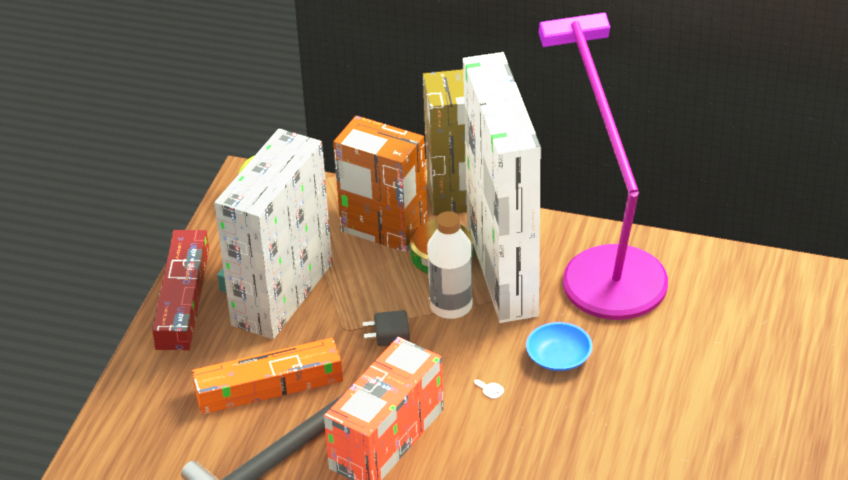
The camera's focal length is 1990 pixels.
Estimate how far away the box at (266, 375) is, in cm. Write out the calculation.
Real size ~ 18.6 cm
Opposite edges: (195, 392), (339, 358)
Size in pixels = sqrt((339 - 195)**2 + (392 - 358)**2) = 148 px
Depth = focal length * real size / size in pixels = 1990 * 18.6 / 148 = 250.1 cm
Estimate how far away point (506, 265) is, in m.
2.547
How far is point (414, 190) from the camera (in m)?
2.681
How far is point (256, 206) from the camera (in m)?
2.474
